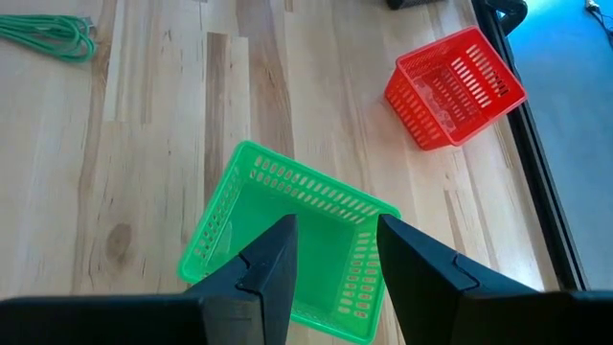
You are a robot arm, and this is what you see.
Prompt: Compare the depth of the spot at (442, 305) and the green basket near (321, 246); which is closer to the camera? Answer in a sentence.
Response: The spot at (442, 305) is closer.

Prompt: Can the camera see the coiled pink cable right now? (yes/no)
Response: no

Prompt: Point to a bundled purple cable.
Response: There isn't a bundled purple cable in this view.

